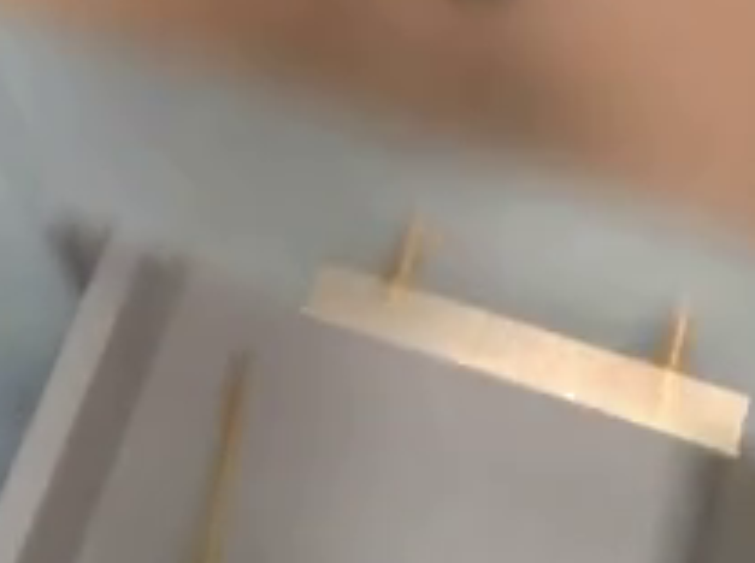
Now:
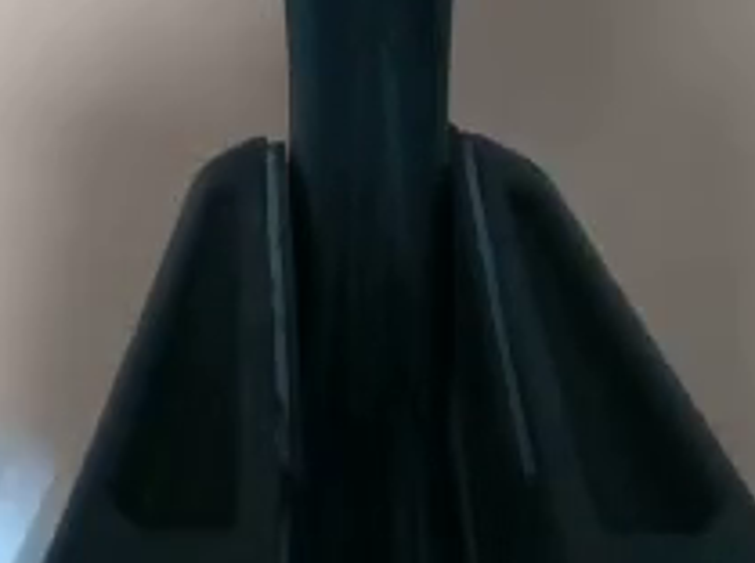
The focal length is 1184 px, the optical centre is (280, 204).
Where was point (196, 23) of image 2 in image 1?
out of view
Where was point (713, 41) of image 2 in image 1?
out of view
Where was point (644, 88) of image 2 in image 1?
out of view
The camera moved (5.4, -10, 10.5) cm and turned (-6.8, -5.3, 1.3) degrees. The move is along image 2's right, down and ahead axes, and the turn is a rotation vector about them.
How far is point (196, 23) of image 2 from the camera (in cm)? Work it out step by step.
Match in image 1: out of view, so can't triangulate
Depth ≈ 20.7 cm
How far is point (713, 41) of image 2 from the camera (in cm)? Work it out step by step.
Match in image 1: out of view, so can't triangulate
Depth ≈ 20.2 cm
